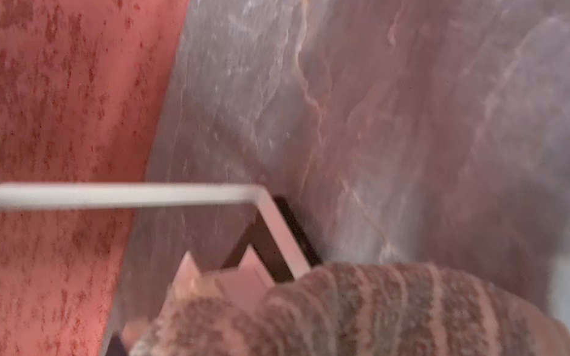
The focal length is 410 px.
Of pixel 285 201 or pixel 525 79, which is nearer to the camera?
pixel 525 79

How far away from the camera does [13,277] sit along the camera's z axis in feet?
1.358

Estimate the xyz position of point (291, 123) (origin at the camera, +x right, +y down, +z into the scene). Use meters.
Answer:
(0.003, -0.029, 0.240)

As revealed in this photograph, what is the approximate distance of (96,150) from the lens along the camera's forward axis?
0.392m

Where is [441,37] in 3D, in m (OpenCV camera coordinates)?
(0.064, -0.054, 0.173)

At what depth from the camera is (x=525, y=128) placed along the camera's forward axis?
148 mm

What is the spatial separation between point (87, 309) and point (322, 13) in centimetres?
44.5

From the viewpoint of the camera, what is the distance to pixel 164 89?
15.69 inches

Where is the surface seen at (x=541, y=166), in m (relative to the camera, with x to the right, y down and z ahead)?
(0.089, -0.003, 0.144)

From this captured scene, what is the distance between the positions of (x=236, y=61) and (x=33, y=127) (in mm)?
196

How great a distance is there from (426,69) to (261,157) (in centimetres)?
11.6

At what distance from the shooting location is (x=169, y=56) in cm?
38.5

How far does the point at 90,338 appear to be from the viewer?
527 millimetres

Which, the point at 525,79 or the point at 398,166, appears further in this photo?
the point at 398,166

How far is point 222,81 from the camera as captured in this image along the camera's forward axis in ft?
0.965

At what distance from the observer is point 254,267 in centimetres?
24.3

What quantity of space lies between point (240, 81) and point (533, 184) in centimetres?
18.7

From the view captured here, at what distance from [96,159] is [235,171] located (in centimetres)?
18.9

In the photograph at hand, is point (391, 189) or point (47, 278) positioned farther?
point (47, 278)

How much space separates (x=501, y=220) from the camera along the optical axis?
0.153m

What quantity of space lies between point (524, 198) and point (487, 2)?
0.071 meters

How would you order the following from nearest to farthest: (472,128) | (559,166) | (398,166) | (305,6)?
(559,166)
(472,128)
(398,166)
(305,6)

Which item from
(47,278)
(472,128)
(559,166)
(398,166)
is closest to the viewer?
(559,166)
